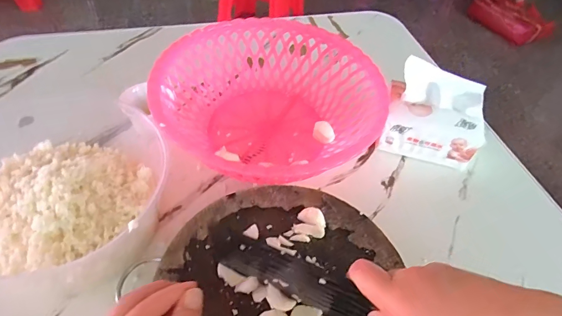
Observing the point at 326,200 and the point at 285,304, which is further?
the point at 326,200

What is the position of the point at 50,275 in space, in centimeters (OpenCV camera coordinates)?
(-22.2, 11.3, 36.2)

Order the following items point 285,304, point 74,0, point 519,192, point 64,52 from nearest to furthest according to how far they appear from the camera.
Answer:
1. point 285,304
2. point 519,192
3. point 64,52
4. point 74,0

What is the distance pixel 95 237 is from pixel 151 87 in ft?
0.62

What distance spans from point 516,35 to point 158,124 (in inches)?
97.11

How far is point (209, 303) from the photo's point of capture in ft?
1.18

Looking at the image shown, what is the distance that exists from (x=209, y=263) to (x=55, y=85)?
430 millimetres

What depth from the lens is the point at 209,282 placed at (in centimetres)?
37.1

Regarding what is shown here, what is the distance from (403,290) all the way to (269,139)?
0.32 metres

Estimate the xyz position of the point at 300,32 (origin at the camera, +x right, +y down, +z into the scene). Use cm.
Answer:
(3.0, -19.5, 58.2)

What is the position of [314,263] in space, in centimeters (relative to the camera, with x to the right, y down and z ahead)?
(3.5, 11.0, 39.3)

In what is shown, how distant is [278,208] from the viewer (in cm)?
43.5

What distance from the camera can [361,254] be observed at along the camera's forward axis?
1.334ft

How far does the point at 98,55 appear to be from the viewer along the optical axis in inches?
26.16

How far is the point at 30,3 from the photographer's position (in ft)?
6.27

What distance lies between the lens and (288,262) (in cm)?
38.3

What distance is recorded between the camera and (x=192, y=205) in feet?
1.56

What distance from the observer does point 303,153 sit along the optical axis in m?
0.53

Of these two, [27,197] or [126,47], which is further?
[126,47]

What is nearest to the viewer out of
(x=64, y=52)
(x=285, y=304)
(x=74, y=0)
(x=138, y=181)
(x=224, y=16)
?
(x=285, y=304)

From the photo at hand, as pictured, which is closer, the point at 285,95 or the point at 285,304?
the point at 285,304

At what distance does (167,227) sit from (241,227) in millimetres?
102

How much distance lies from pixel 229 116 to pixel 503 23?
2352mm
